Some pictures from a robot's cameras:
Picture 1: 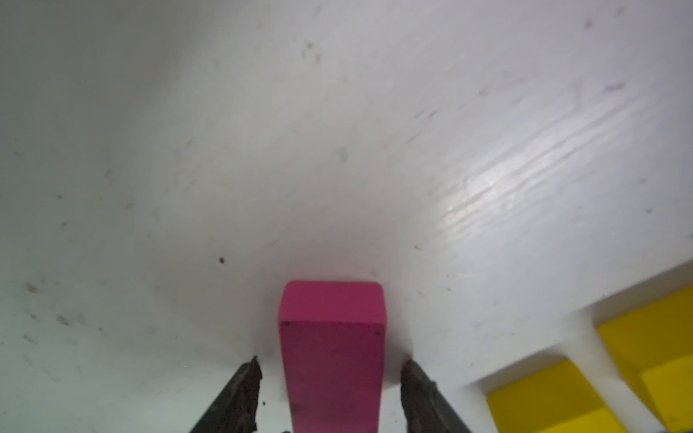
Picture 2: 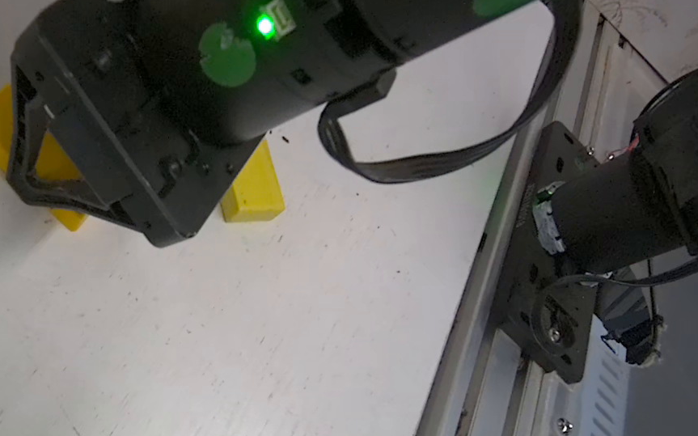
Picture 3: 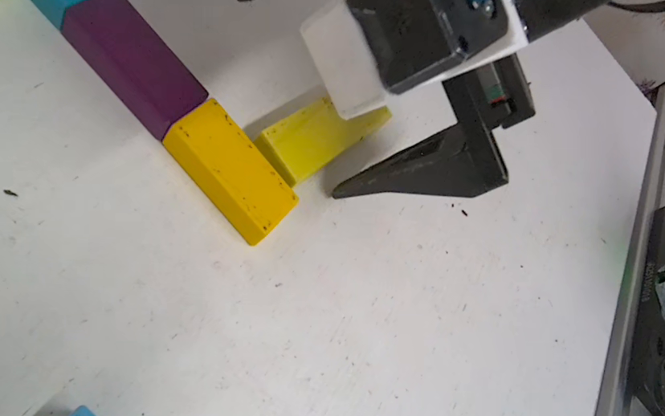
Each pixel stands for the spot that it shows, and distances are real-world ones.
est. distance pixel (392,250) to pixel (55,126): 17.1 cm
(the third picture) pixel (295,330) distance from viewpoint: 23.9 cm
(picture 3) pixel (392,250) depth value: 29.3 cm
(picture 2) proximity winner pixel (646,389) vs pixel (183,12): pixel (183,12)
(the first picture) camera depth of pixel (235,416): 7.3 cm
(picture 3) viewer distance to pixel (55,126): 21.5 cm
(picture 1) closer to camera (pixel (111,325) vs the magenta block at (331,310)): the magenta block at (331,310)
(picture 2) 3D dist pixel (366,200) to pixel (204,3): 21.6 cm
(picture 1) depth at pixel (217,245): 7.9 cm
